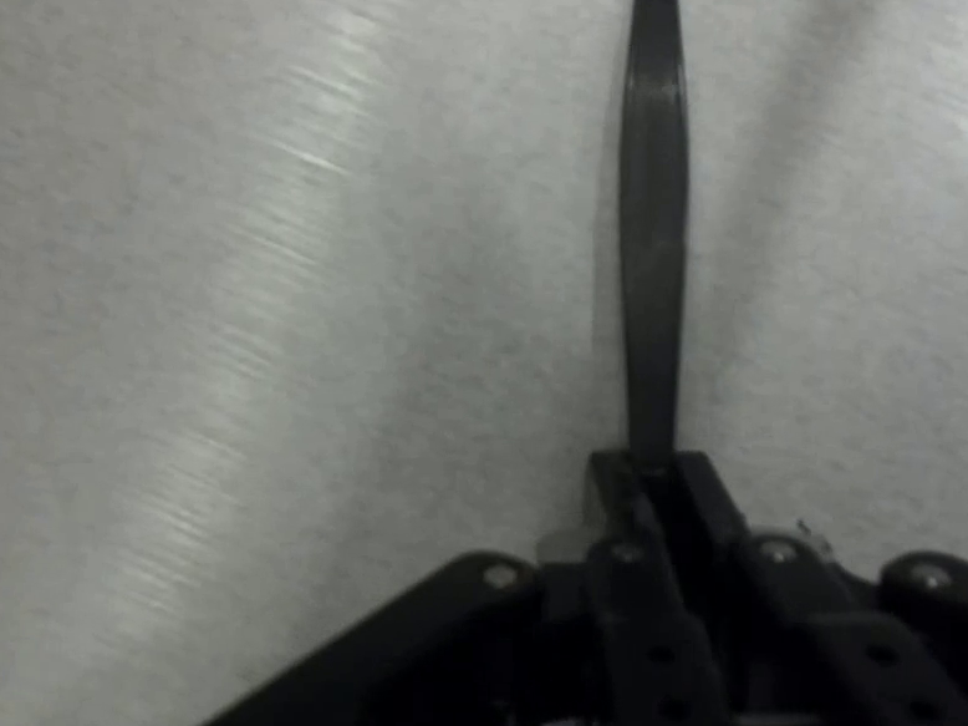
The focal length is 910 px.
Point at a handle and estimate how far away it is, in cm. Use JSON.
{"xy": [655, 221], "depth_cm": 16.6}
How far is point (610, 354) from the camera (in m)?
0.172
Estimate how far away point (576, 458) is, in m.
0.175
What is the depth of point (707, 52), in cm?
16.5
